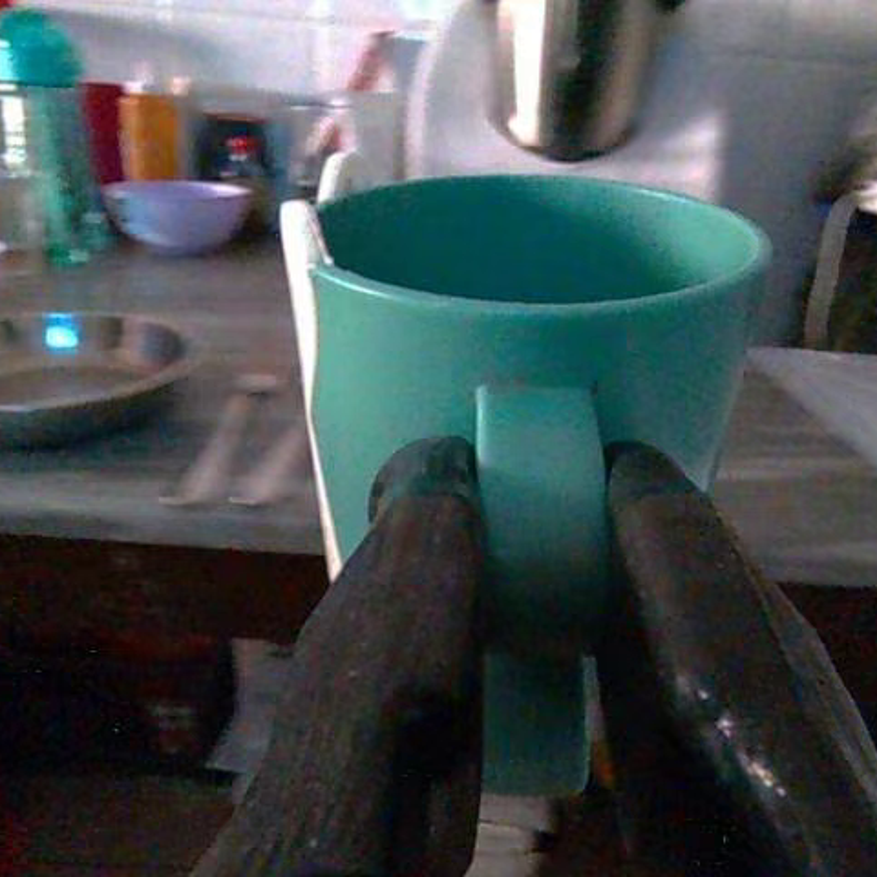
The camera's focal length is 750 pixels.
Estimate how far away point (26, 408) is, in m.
0.338
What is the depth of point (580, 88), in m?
0.668
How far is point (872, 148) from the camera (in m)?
0.758
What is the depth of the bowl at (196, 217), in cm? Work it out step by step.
Real size ~ 13.4 cm
Edges: (112, 217), (245, 217)
Size in pixels = 245 - 112 = 133 px
Depth = focal length * real size / size in pixels = 750 * 13.4 / 133 = 75.6 cm
